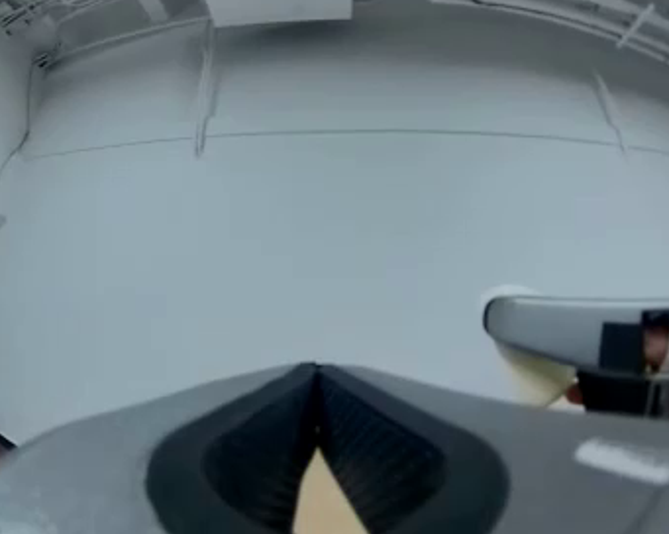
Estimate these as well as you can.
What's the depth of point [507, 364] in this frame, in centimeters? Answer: Roughly 120.7 centimeters.
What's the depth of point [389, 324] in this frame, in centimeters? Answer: Roughly 123.7 centimeters.
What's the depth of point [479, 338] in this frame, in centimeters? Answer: Roughly 122.5 centimeters.
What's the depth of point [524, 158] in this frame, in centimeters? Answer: Roughly 135.4 centimeters.
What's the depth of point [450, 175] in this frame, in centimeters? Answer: Roughly 133.9 centimeters.
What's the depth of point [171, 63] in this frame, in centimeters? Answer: Roughly 145.4 centimeters.
